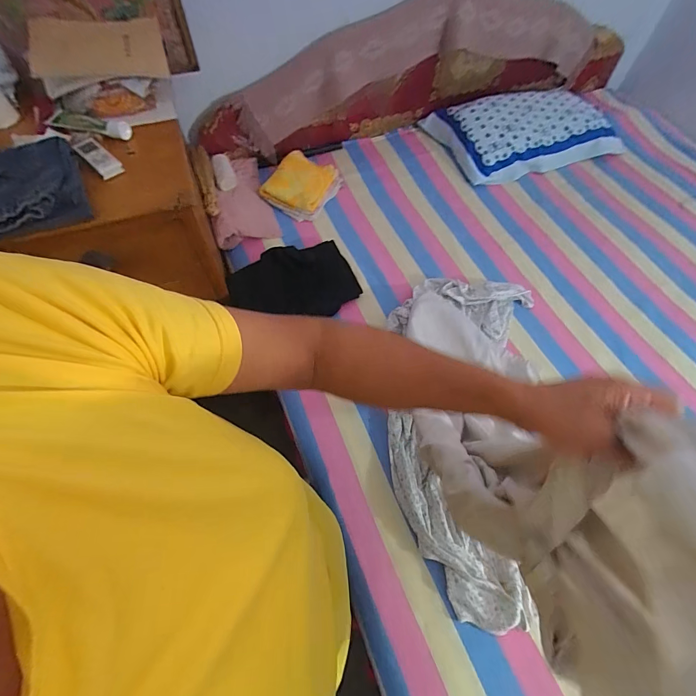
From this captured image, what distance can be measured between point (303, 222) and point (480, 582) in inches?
37.59

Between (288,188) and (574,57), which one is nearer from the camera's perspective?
(288,188)

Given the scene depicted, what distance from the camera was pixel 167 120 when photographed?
81.2 centimetres

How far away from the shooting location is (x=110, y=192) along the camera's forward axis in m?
0.765

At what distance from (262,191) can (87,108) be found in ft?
1.366

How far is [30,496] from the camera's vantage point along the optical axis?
0.138 meters

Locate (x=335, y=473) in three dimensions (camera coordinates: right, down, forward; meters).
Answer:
(-0.024, 0.244, 0.708)

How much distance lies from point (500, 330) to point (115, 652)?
2.967ft

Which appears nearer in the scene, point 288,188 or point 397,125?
point 288,188

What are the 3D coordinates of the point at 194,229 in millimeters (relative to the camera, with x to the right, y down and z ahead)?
(-308, -237, 729)

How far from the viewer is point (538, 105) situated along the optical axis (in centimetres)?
116.8

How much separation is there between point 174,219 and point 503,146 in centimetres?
101.5

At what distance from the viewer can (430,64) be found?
112.3 cm

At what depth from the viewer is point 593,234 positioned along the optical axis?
1.153 meters

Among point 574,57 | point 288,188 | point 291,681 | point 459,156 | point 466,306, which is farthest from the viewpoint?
point 574,57

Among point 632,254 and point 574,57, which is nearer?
point 632,254

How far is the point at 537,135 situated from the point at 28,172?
1.326 meters

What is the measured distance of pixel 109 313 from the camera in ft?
0.621

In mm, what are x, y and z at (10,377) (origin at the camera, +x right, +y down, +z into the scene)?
(-141, 12, 152)

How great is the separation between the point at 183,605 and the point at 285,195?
1040 millimetres

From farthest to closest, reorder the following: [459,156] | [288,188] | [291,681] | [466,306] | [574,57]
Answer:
[574,57], [459,156], [288,188], [466,306], [291,681]

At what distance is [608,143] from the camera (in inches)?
46.91

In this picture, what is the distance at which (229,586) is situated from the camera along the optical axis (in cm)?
18.5
